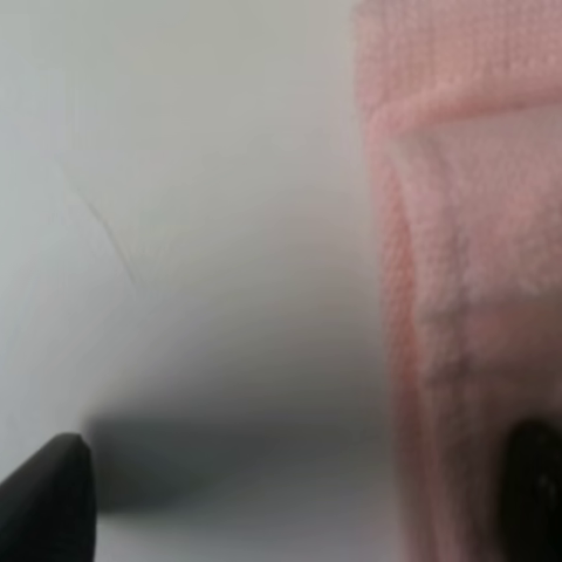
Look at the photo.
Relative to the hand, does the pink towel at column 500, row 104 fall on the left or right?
right
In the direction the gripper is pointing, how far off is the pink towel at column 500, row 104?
0.5 cm
